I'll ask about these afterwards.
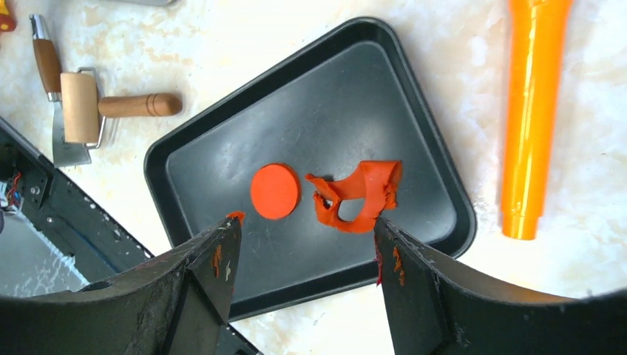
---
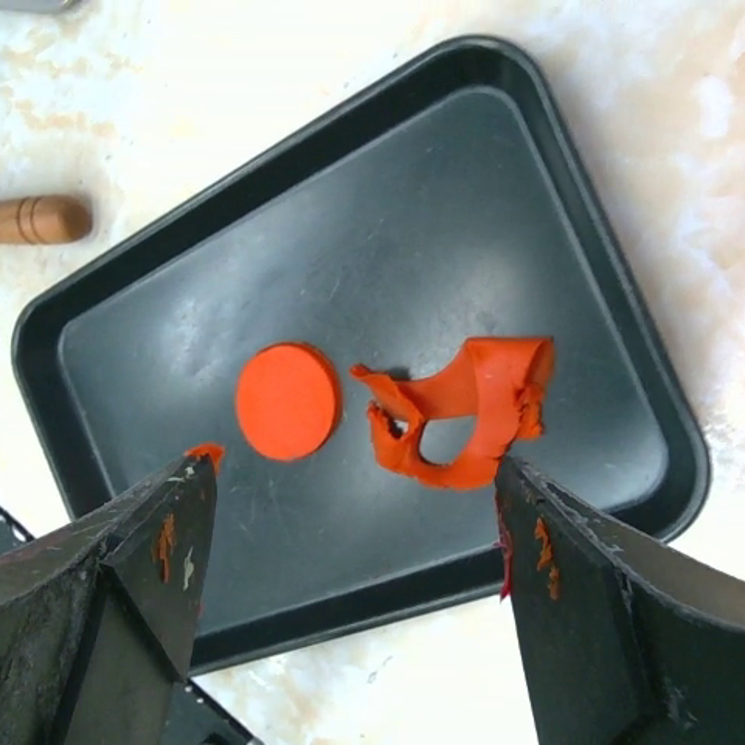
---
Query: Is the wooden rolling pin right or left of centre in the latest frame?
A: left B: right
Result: A
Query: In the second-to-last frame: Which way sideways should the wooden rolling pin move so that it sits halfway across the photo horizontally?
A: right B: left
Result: A
